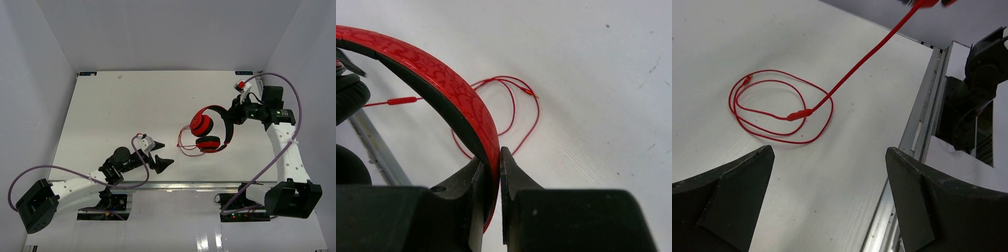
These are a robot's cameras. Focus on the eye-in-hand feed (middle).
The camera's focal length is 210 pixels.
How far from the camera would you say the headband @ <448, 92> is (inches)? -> Approximately 4.0 inches
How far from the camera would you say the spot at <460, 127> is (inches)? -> Approximately 4.2 inches
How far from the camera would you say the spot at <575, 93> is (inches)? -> Approximately 14.6 inches
